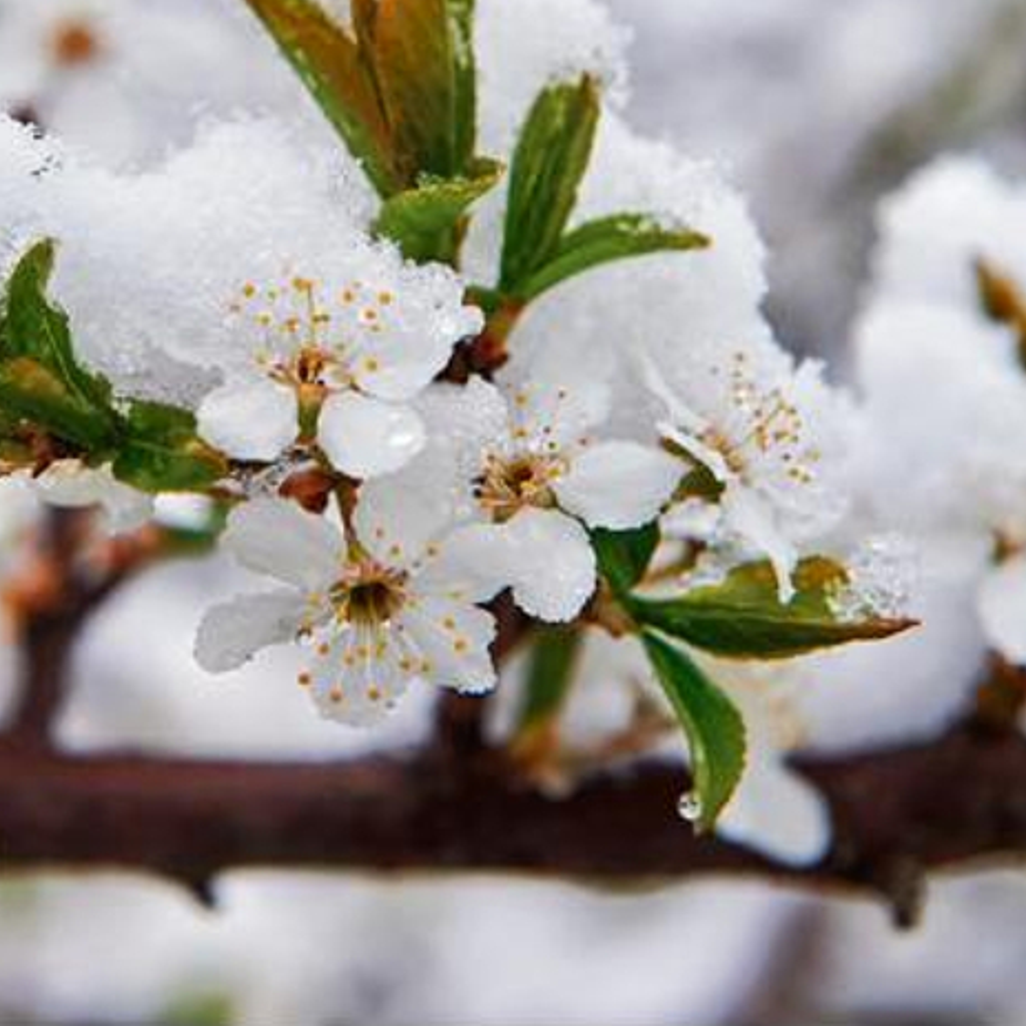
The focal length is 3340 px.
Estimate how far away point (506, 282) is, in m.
0.27
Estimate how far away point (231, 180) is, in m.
0.27
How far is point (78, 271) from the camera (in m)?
0.26
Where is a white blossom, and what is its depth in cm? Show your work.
Position in the image: (362, 599)
Opposite edges: (211, 608), (493, 617)
Size in the image = sqrt((493 - 211)**2 + (617 - 608)**2) = 282 px
True size ~ 2.2 cm
Distance = focal length * true size / size in the image = 3340 * 2.2 / 282 = 26.1 cm
